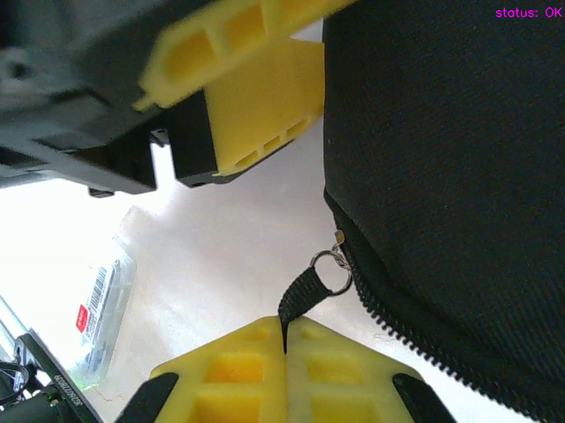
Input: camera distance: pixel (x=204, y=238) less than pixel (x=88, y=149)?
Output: no
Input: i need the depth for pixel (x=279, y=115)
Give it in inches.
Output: approximately 5.0 inches
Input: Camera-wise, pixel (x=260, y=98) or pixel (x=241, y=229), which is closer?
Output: pixel (x=260, y=98)
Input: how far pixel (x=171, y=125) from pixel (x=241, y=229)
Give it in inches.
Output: approximately 3.7 inches
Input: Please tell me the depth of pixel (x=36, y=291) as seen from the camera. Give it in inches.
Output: approximately 14.1 inches
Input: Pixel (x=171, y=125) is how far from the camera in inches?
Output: approximately 5.0 inches
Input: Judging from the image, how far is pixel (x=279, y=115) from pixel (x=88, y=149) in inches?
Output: approximately 2.7 inches
